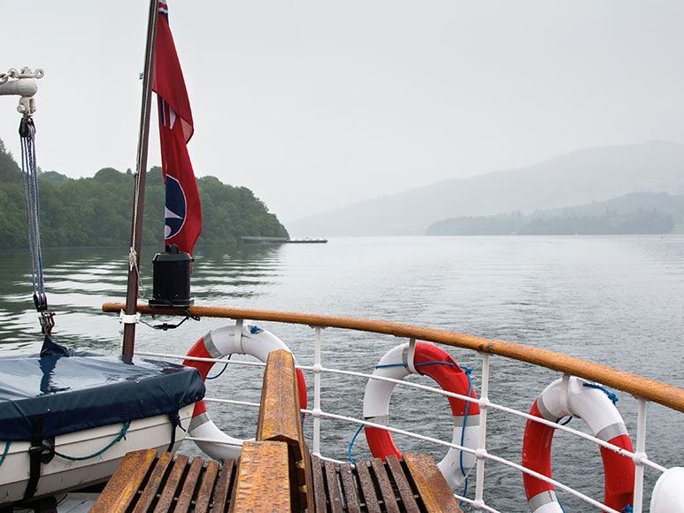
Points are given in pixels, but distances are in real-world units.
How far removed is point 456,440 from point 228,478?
1.37m

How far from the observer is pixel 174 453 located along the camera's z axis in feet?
10.2

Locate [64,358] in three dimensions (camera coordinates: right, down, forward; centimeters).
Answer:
(-125, 46, 326)

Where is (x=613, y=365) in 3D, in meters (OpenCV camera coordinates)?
(6.84, 2.75, 18.50)

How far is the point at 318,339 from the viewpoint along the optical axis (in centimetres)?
340

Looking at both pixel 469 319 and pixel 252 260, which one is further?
pixel 252 260

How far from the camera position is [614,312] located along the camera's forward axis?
30.1m

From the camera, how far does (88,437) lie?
8.93 ft

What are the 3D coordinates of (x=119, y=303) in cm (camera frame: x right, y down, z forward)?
(-130, 28, 424)

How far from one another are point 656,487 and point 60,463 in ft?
6.88

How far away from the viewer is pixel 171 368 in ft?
10.5

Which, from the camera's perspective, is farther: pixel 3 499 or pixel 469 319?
pixel 469 319

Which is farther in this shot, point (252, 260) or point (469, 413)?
point (252, 260)

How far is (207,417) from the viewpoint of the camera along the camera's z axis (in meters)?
3.99

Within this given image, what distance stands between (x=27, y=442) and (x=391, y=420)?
1015 centimetres

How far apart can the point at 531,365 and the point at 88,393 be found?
50.0ft

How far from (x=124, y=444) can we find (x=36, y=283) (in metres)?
1.21

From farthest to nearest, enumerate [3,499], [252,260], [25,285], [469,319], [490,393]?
[252,260]
[25,285]
[469,319]
[490,393]
[3,499]

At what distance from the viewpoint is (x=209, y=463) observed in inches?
108

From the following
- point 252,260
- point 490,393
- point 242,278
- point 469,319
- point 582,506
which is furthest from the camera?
point 252,260

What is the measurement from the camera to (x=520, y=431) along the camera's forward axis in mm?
11697

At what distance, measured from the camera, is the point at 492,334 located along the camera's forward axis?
23.2 meters

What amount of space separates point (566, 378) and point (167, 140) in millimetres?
2507
